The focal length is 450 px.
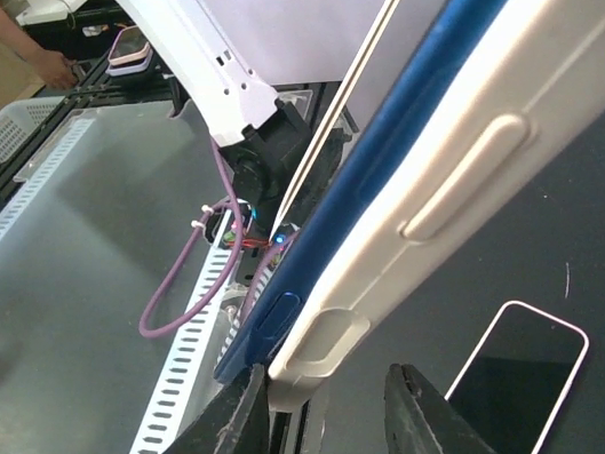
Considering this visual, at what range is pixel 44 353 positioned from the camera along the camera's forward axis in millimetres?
493

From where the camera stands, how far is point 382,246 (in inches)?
2.84

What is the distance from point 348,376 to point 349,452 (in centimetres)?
6.5

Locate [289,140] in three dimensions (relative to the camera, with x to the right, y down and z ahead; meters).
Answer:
(-0.012, -0.085, 0.443)

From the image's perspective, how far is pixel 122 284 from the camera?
0.538 meters

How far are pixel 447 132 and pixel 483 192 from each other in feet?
0.037

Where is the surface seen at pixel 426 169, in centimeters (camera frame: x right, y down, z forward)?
(1.8, -0.8, 6.3)

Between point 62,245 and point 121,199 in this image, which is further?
point 121,199

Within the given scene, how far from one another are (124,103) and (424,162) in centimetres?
88.4

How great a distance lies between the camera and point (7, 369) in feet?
1.602

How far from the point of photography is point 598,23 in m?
0.051

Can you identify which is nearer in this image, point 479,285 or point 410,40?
point 479,285

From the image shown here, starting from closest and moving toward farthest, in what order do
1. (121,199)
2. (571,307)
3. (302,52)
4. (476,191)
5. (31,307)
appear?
1. (476,191)
2. (571,307)
3. (31,307)
4. (121,199)
5. (302,52)

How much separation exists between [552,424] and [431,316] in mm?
132

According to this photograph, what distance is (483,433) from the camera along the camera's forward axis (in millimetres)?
338

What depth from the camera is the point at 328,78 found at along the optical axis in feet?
2.434

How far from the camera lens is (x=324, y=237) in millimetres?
81

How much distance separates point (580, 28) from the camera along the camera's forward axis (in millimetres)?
51

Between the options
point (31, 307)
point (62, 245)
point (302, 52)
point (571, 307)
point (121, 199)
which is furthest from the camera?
point (302, 52)

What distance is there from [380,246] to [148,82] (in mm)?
904

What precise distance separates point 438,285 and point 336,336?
386mm

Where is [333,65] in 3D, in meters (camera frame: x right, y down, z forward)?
(0.050, -0.260, 0.723)
